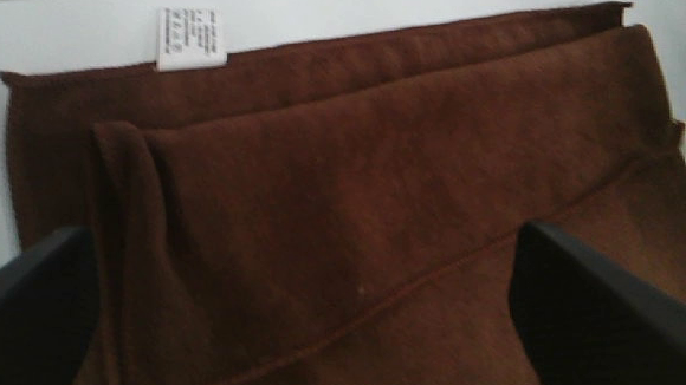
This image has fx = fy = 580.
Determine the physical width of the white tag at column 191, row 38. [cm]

2.6

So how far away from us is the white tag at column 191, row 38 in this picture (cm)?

24.2

